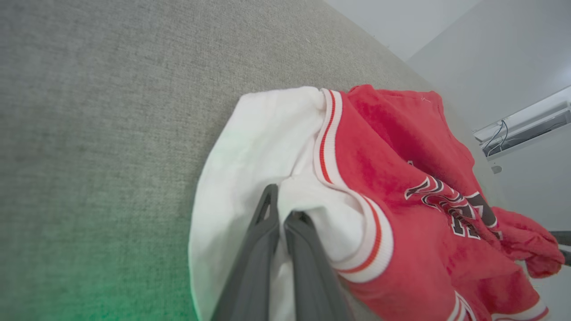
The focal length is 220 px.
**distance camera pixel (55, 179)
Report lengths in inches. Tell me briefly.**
3.2 inches, roughly.

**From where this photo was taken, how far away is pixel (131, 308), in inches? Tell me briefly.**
Pixel (131, 308) sits about 3.0 inches away.

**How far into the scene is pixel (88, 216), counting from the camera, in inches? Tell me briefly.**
Looks like 3.2 inches.

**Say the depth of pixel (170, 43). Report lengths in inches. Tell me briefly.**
Around 5.4 inches.

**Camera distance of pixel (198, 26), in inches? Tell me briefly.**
About 6.1 inches from the camera.

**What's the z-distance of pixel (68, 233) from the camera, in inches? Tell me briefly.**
It's roughly 3.0 inches from the lens.

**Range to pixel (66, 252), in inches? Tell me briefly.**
Close to 2.9 inches.

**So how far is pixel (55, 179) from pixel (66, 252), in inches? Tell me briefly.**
Roughly 1.1 inches in a straight line.

